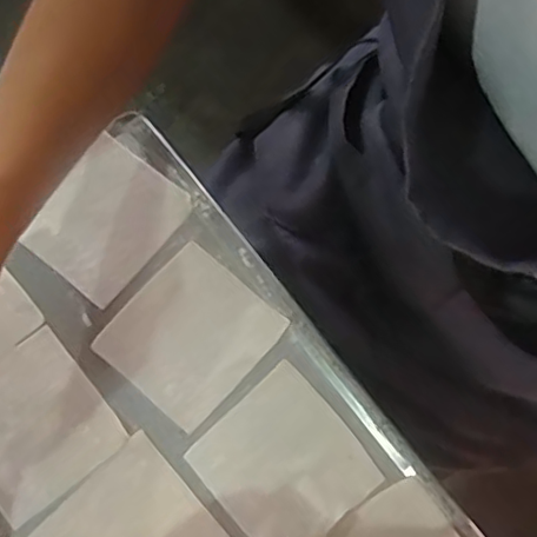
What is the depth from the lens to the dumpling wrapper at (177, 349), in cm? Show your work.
Edges: (241, 281), (142, 393)
Real size parallel to the image plane ≈ 8.4 cm
Size in the image = √((241 − 142)² + (393 − 281)²) = 149 px
Focal length ≈ 670 px
Depth = focal length × real size / size in the image = 670 × 8.4 / 149 = 37.8 cm
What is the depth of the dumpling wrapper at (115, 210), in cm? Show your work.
Edges: (150, 165), (61, 275)
Real size parallel to the image plane ≈ 8.4 cm
Size in the image = √((150 − 61)² + (275 − 165)²) = 141 px
Depth = focal length × real size / size in the image = 670 × 8.4 / 141 = 39.9 cm
